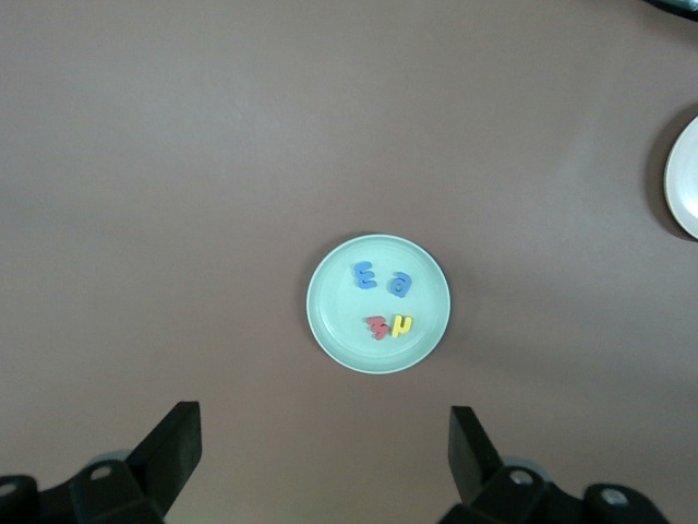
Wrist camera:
The green plate measures 0.20 m across.
